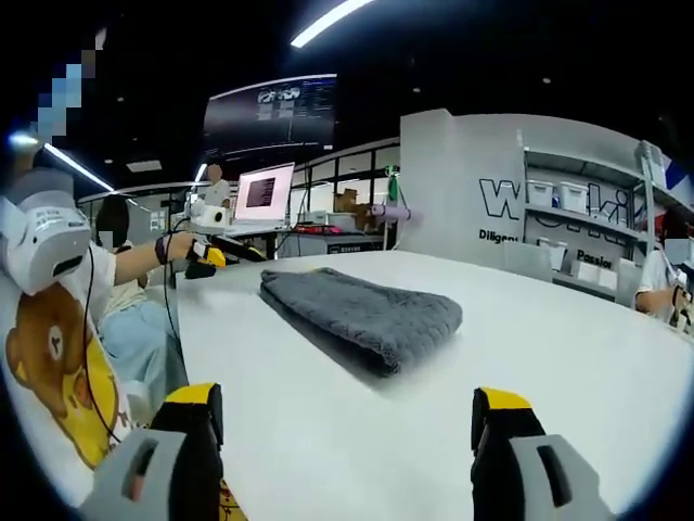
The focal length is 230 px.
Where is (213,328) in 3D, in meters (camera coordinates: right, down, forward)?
(-0.199, 0.073, 0.289)

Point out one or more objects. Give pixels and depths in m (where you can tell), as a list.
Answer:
- laptop [259,200]: 0.810 m
- table [565,358]
- shirt [50,370]

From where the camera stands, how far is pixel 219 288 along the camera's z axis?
474 millimetres

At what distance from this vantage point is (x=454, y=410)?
164mm

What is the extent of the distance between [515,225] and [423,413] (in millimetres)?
2560

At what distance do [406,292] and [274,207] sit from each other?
2.033ft

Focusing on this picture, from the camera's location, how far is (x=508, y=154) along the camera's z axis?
184.0cm

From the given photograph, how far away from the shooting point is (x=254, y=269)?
0.665 m

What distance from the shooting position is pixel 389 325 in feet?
0.820

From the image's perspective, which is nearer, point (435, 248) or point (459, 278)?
point (459, 278)

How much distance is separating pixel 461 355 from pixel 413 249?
2716mm

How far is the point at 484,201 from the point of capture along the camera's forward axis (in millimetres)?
2147

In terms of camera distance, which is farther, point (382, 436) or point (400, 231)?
point (400, 231)

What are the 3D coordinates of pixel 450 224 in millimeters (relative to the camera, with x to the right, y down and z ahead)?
(1211, -650, 2478)

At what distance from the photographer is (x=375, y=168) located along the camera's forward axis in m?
3.725

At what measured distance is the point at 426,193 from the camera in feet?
8.614

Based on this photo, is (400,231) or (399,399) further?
(400,231)

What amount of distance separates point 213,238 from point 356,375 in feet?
1.381
